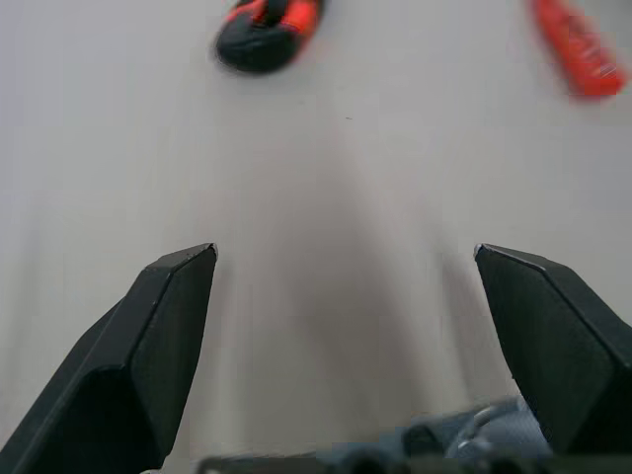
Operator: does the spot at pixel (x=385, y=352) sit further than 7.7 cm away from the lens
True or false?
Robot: True
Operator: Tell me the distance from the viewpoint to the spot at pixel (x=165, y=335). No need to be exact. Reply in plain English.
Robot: Roughly 7 cm from the viewpoint.
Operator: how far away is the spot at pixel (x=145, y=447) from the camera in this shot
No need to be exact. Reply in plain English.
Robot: It's roughly 6 cm from the lens.
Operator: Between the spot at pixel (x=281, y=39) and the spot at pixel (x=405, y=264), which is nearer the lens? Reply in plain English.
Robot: The nearer one is the spot at pixel (x=405, y=264).
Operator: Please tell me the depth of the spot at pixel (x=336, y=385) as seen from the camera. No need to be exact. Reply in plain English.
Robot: The camera is 10 cm from the spot at pixel (x=336, y=385).
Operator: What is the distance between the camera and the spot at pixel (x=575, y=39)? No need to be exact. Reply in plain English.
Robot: Estimated at 16 cm.
